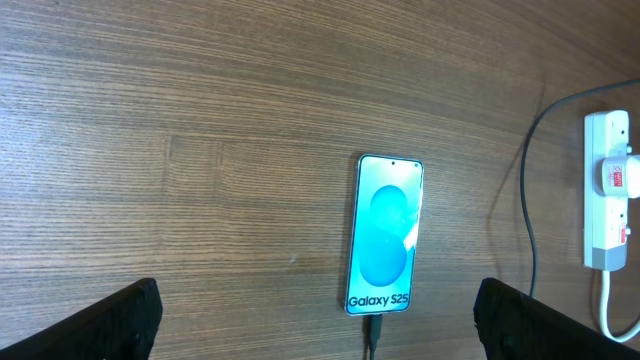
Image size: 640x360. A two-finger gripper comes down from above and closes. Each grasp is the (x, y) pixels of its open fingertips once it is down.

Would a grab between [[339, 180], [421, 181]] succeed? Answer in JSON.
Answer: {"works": false, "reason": "off_balance"}

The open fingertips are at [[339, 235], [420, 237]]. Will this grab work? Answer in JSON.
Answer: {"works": true}

